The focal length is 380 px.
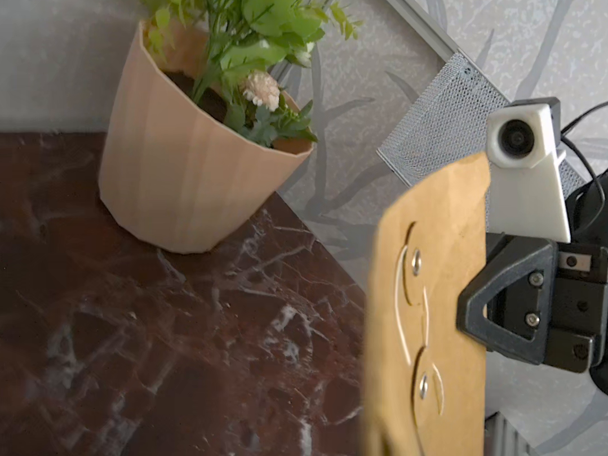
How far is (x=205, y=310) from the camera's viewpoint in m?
0.466

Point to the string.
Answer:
(398, 273)

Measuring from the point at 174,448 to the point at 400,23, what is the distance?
0.626 meters

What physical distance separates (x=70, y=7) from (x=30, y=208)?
8.24 inches

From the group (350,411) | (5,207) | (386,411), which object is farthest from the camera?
(350,411)

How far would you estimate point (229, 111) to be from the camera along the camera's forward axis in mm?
470

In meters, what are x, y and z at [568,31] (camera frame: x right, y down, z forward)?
(0.392, -0.277, 0.493)

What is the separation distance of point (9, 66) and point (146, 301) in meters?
0.279

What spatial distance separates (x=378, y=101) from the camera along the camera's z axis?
0.668 metres

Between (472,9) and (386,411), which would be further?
(472,9)

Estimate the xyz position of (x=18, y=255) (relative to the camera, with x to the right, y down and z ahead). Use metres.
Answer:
(-0.244, 0.023, 0.403)

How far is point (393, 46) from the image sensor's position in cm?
63.5

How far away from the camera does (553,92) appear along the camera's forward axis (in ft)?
1.700

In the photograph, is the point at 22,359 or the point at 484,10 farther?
the point at 484,10

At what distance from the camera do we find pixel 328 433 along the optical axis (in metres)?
0.440

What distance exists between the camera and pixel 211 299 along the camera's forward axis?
48.1 cm

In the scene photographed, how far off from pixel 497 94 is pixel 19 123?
1.980ft

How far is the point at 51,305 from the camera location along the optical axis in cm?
38.7
